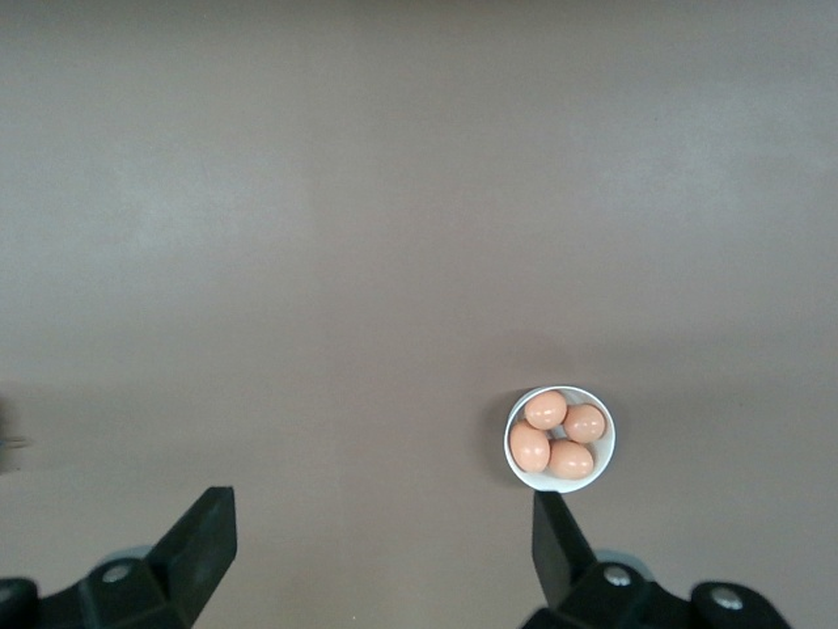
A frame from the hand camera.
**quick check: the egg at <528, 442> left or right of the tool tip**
Easy: right.

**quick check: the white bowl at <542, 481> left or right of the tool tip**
Easy: right.

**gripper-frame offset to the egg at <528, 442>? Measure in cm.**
Move 12.6 cm to the right, 11.5 cm down and 35.7 cm forward.

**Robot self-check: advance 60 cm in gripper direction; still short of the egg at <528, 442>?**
Nope.

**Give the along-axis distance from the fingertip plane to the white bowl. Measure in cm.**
The white bowl is 36.4 cm ahead.

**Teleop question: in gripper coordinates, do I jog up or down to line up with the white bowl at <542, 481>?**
Go down.

